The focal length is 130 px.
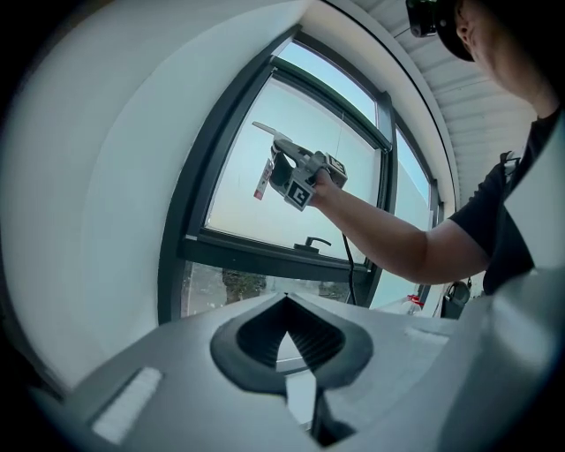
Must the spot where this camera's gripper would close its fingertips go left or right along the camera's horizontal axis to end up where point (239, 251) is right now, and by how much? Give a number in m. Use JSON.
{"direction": "left", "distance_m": 0.140}

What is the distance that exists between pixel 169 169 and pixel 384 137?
3.402 ft

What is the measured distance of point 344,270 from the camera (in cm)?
56.9

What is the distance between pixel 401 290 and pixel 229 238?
1.714 meters

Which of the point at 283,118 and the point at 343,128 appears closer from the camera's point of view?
the point at 283,118

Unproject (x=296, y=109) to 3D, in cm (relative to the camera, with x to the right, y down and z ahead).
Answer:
(5.0, -51.6, 47.3)

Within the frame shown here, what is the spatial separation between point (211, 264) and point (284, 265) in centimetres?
23.1

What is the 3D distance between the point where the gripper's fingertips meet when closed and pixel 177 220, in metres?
0.312

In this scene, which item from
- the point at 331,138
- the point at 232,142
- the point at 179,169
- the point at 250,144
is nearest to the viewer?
the point at 179,169

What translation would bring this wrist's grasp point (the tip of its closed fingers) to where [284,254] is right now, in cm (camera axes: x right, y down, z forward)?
(-0.8, 4.0, 32.5)

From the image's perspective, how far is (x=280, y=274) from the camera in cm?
43.8

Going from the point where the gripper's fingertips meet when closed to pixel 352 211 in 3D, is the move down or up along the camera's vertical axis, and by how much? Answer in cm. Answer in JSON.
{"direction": "up", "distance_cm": 8.3}

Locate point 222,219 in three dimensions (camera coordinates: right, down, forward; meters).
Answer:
(-0.201, -0.024, 0.410)

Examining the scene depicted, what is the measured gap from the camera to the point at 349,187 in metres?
0.616

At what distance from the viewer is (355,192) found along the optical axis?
63.6 centimetres

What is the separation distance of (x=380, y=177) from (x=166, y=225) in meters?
0.982

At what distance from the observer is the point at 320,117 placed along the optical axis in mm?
521

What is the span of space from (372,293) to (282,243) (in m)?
0.600

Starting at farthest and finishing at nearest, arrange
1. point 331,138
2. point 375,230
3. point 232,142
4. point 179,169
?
point 331,138 → point 232,142 → point 179,169 → point 375,230

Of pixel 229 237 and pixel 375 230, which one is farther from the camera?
pixel 229 237

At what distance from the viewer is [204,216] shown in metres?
0.341

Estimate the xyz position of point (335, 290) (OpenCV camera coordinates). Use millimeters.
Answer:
(284, 352, 672)

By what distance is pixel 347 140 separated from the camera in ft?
1.952

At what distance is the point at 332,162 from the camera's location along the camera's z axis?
0.911ft

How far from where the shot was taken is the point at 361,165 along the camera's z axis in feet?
2.119

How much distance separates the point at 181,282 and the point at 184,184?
306 millimetres

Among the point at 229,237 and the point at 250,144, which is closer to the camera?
the point at 229,237
